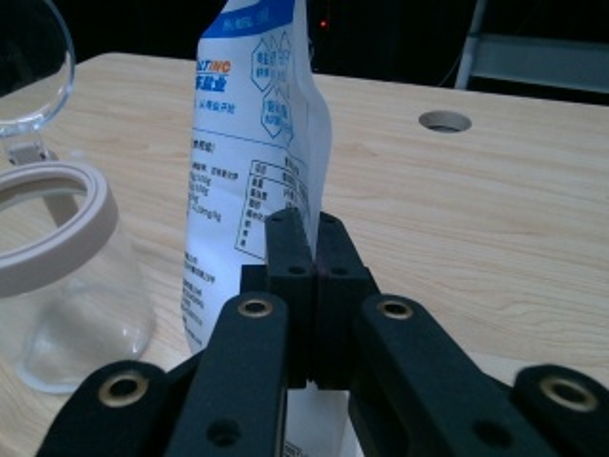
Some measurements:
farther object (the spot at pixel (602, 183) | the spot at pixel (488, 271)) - the spot at pixel (602, 183)
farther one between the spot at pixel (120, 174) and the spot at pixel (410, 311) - the spot at pixel (120, 174)
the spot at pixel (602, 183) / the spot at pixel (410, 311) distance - 33.5 centimeters
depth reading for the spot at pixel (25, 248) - 14.8 centimeters
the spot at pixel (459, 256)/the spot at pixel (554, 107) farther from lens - the spot at pixel (554, 107)
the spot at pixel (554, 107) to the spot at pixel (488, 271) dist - 26.5 centimeters
